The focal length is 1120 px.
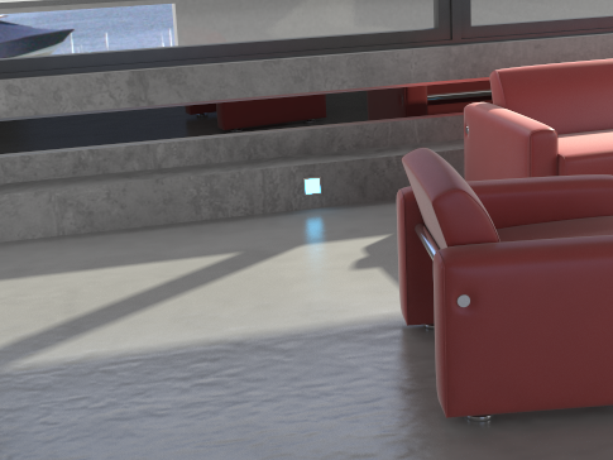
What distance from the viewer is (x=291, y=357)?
4995mm

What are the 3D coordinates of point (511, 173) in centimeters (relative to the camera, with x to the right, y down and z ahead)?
(120, -33, 655)

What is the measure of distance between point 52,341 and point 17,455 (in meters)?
1.16

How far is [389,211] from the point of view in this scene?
7.28m

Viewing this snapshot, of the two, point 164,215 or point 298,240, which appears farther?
point 164,215

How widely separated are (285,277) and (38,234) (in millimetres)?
1870

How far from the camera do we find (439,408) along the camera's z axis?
441 cm

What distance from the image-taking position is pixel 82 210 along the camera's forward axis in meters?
7.11

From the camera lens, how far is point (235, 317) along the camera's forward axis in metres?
5.51

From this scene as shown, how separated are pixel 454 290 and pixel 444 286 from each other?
4 centimetres

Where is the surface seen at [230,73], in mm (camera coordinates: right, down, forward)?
(-503, -1038, 7423)

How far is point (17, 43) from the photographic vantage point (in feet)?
23.6

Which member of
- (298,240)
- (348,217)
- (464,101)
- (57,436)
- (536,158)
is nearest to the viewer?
(57,436)

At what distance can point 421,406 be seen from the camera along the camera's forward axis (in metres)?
4.44

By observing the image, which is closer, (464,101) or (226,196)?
(226,196)

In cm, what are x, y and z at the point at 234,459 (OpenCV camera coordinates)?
(-26, 83, 409)

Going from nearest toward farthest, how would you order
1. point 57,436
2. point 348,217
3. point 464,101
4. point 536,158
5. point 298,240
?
point 57,436, point 536,158, point 298,240, point 348,217, point 464,101

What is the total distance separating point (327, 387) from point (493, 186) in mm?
1200

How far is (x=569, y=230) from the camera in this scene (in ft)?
16.0

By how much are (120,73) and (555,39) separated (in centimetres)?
307

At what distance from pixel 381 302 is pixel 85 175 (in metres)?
2.63

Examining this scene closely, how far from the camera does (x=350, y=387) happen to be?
15.2 ft

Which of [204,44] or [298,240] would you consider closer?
[298,240]
